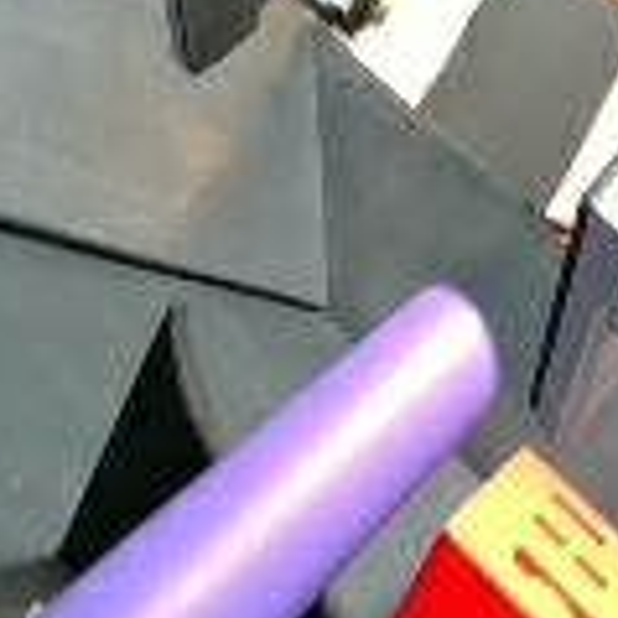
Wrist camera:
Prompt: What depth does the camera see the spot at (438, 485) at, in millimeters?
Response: 535 millimeters

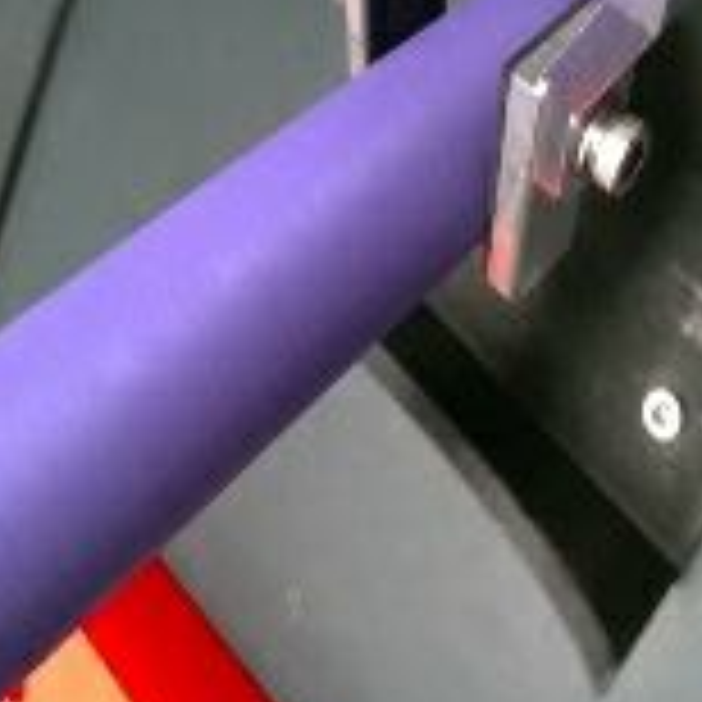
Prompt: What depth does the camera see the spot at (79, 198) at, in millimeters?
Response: 353 millimeters

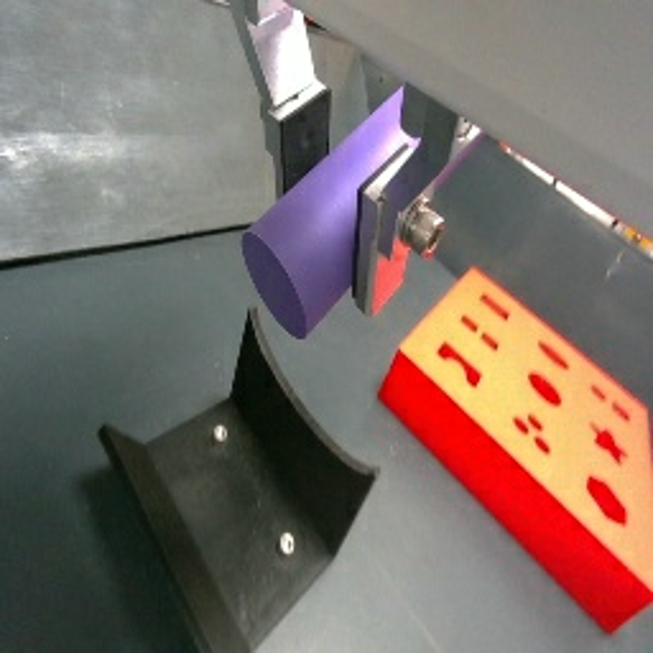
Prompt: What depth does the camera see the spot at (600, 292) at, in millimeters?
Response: 505 millimeters

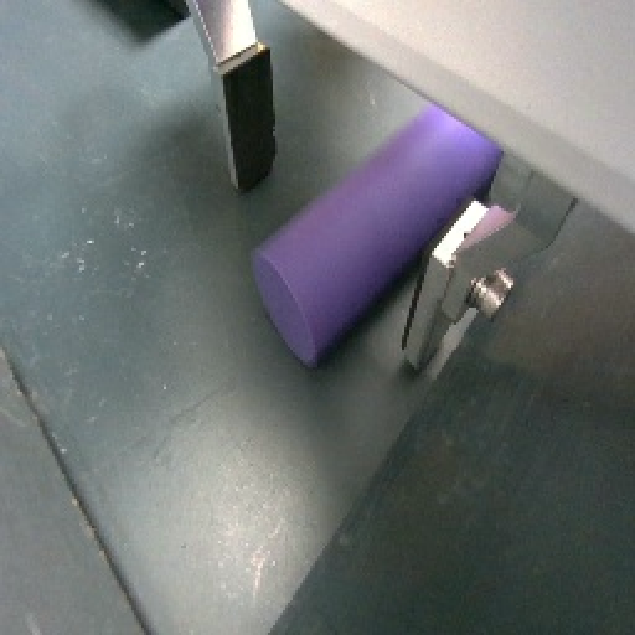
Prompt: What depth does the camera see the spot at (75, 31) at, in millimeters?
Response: 221 millimeters

